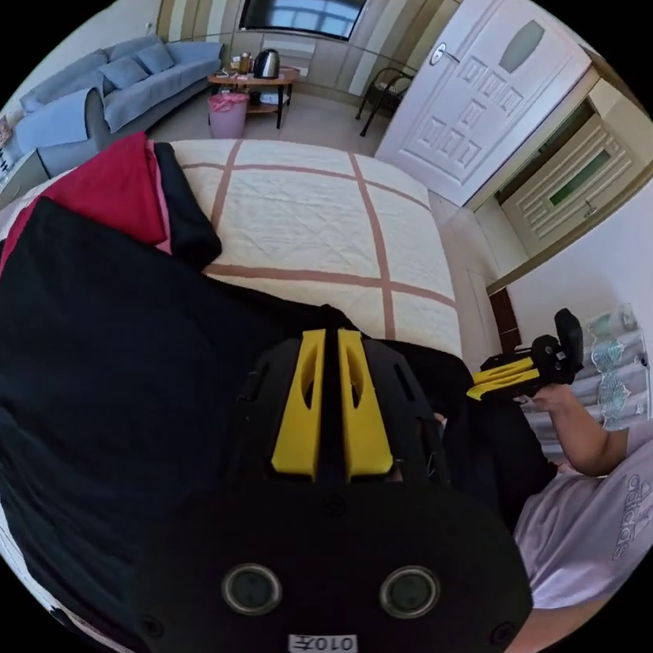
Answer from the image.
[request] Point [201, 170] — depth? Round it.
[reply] Roughly 11 in
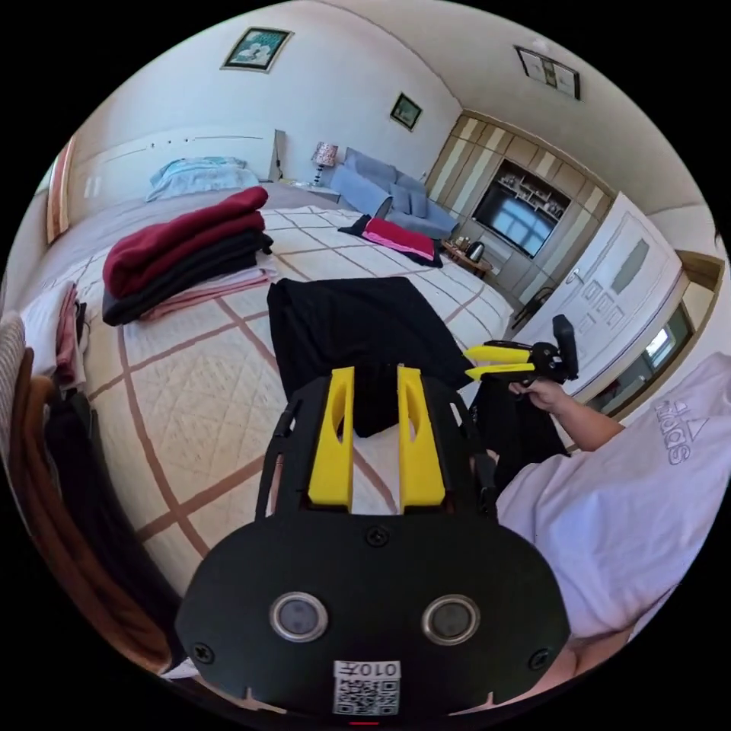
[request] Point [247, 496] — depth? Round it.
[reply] Roughly 7 in
